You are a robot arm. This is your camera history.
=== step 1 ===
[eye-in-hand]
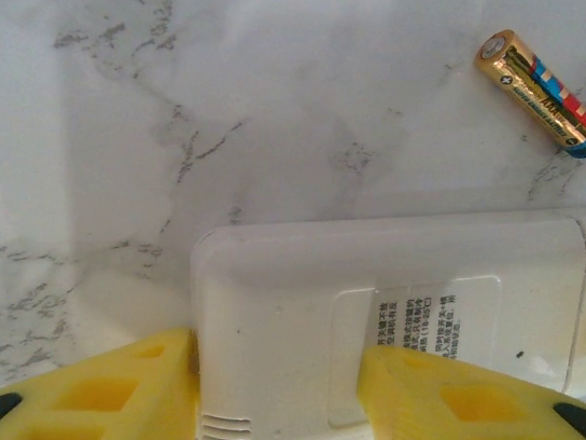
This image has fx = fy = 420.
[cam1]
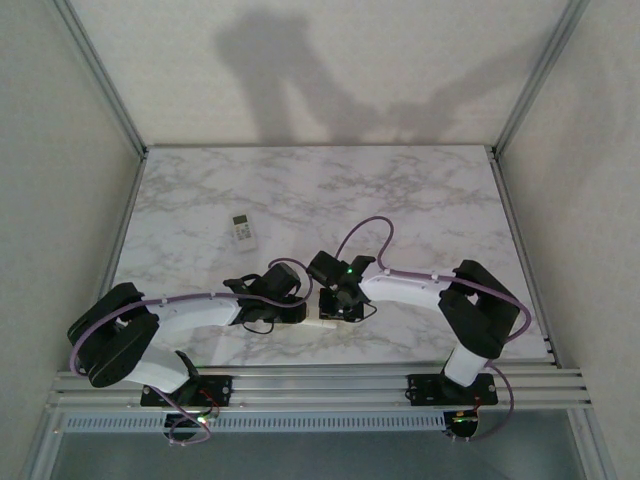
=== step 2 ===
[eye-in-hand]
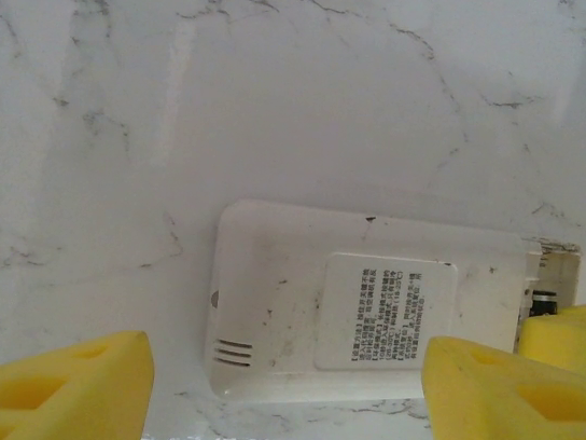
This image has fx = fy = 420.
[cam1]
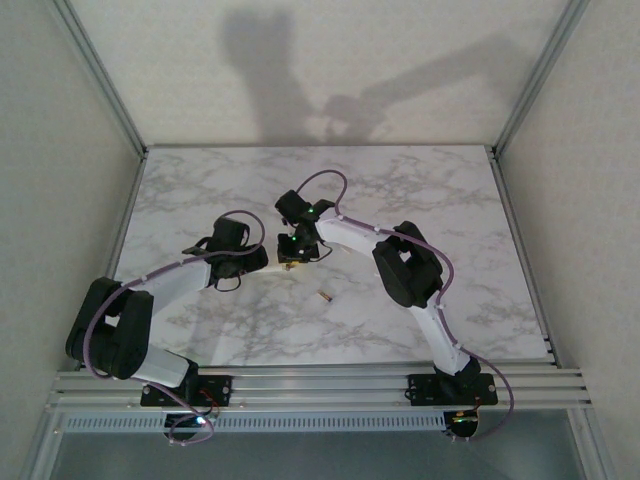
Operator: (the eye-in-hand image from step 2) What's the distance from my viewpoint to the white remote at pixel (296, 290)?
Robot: 10.8 cm.
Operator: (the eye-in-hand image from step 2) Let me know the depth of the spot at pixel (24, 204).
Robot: 10.4 cm.
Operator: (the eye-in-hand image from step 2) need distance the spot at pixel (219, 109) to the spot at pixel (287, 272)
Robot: 4.9 cm.
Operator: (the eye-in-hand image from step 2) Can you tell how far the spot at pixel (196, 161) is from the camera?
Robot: 11.6 cm.
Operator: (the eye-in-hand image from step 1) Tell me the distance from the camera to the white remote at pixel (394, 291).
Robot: 8.7 cm.
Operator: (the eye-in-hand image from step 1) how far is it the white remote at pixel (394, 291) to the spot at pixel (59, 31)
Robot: 8.0 cm.
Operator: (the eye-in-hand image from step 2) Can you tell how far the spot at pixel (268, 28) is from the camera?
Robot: 12.1 cm.
